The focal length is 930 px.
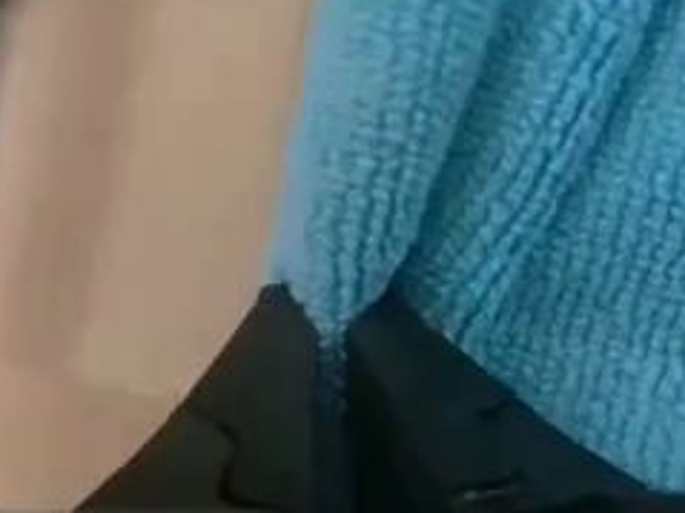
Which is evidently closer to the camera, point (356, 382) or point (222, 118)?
point (356, 382)

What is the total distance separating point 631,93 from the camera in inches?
4.52

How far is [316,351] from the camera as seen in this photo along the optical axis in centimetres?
8.9

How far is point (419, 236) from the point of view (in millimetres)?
110

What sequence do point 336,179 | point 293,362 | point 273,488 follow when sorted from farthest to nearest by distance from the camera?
point 336,179, point 293,362, point 273,488

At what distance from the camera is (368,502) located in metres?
0.083

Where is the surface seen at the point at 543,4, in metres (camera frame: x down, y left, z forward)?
(-0.030, -0.023, 0.112)

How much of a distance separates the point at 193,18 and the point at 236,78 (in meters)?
0.011

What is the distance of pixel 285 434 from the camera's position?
0.071 meters

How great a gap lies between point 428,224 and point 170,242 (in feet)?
0.117

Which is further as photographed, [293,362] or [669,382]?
[669,382]

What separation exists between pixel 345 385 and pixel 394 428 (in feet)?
0.049

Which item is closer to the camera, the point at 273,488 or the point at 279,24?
the point at 273,488

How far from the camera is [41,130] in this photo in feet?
0.415

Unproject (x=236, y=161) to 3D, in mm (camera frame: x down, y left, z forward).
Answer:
(-13, 14, 123)

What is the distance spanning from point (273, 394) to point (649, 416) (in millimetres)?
57

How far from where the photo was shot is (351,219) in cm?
10.5

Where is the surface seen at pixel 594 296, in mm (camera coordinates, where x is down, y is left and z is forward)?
(4, -29, 116)

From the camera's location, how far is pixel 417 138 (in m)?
0.105

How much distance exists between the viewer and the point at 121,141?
0.411 feet

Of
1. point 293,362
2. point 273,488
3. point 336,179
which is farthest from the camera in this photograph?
point 336,179

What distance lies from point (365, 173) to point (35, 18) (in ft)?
0.187

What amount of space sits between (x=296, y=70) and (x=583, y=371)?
5.1 cm
